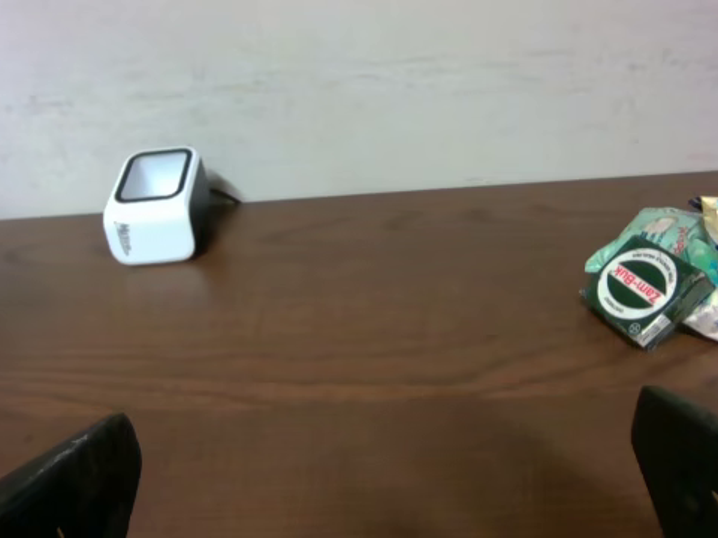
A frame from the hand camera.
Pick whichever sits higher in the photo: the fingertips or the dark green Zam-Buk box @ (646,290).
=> The dark green Zam-Buk box @ (646,290)
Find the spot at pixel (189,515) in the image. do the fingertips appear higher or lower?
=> Higher
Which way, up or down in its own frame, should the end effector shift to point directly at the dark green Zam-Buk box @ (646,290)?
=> Down
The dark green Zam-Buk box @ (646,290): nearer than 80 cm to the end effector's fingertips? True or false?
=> True
